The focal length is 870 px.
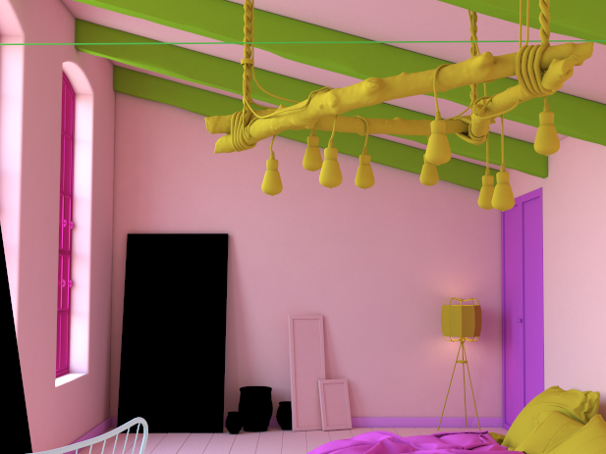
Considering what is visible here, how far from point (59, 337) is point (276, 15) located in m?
4.05

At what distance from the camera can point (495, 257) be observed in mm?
10055

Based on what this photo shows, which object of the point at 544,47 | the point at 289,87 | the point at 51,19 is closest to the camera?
the point at 544,47

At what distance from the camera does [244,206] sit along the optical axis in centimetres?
1006

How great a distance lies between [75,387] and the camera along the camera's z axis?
8.33 meters

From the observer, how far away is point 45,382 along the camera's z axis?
7.34 metres

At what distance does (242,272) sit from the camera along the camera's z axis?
10.0m

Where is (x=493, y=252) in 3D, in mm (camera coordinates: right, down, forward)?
(2207, 296, 10053)

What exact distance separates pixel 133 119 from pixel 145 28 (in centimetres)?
229

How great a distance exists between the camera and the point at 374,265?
10.0 m

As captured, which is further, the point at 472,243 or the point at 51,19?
the point at 472,243

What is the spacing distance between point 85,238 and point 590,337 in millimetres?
5026

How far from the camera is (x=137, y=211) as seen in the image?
1005 cm

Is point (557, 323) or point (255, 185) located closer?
point (557, 323)

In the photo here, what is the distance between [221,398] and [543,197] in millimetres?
4042

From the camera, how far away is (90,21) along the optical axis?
824 centimetres

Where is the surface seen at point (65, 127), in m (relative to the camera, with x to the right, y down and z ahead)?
(-2.38, -0.99, 8.75)

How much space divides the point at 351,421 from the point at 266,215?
2530mm

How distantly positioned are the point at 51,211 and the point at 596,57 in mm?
4582

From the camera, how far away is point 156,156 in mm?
10093

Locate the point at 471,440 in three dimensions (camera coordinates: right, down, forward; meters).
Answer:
(1.33, 1.68, 6.80)

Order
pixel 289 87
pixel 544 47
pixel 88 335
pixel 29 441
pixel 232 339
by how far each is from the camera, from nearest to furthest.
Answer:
1. pixel 544 47
2. pixel 29 441
3. pixel 289 87
4. pixel 88 335
5. pixel 232 339

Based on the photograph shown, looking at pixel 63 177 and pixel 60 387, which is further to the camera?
pixel 63 177
